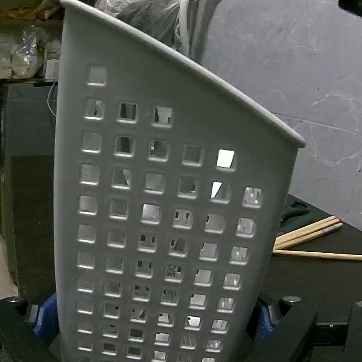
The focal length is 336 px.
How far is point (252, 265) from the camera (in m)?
0.097
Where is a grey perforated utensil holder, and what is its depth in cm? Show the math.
Position in the image: (163, 185)
Opposite edges: (54, 186), (287, 196)
Size in the image = sqrt((287 - 54)^2 + (196 - 186)^2) = 233 px
True size: about 6.6 cm
Depth = focal length * true size / size in the image = 336 * 6.6 / 233 = 9.5 cm
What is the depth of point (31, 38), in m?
1.793
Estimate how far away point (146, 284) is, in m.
0.102
